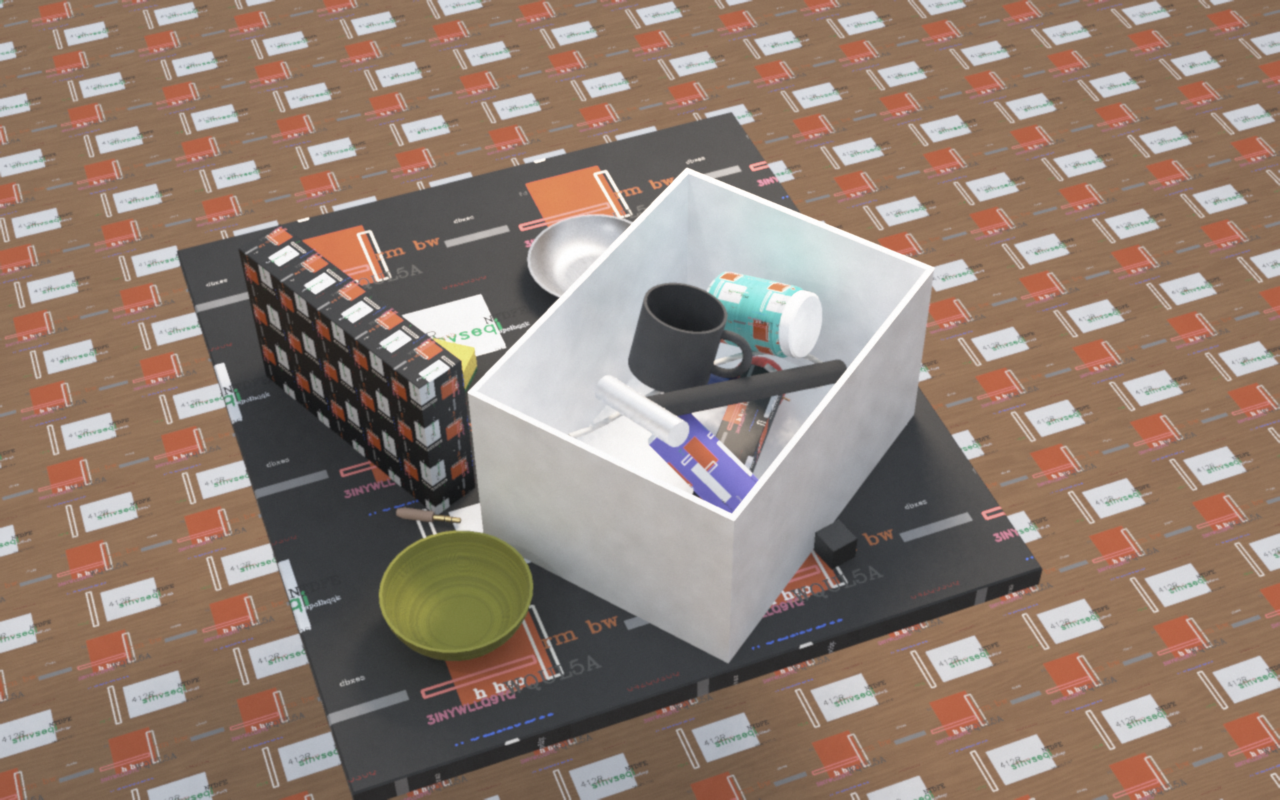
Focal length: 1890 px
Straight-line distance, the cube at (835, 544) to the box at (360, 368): 0.52 m.
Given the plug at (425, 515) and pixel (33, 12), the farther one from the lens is pixel (33, 12).
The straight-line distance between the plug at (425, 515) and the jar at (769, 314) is 0.42 m.
